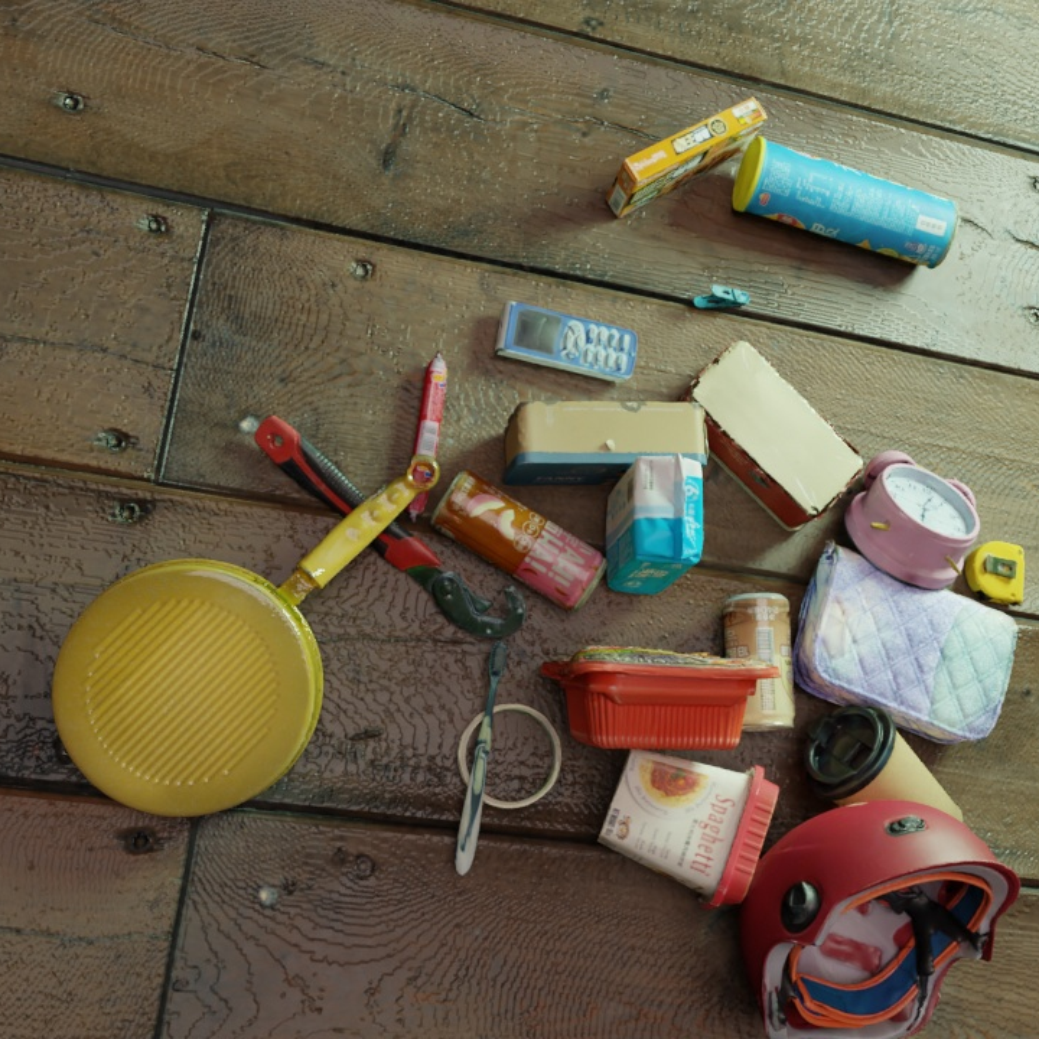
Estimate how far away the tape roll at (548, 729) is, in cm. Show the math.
Opposite edges: (508, 703), (508, 810)
Real size across the line of sight ≈ 8.9 cm
Size in pixels = 810 - 703 = 107 px
Focal length ≈ 1320 px
Distance = focal length × real size / size in pixels = 1320 × 8.9 / 107 = 109.8 cm
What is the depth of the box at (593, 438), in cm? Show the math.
Opposite edges: (504, 442), (706, 442)
Real size across the line of sight ≈ 17.5 cm
Size in pixels = 706 - 504 = 202 px
Distance = focal length × real size / size in pixels = 1320 × 17.5 / 202 = 114.4 cm
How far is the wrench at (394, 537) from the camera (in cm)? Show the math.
Opposite edges: (253, 439), (519, 629)
Real size across the line of sight ≈ 27.2 cm
Size in pixels = √((519 - 253)² + (629 - 439)²) = 327 px
Distance = focal length × real size / size in pixels = 1320 × 27.2 / 327 = 109.8 cm
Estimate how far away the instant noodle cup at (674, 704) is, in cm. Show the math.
Opposite edges: (540, 672), (778, 672)
Real size across the line of sight ≈ 19.1 cm
Size in pixels = 778 - 540 = 238 px
Distance = focal length × real size / size in pixels = 1320 × 19.1 / 238 = 105.9 cm
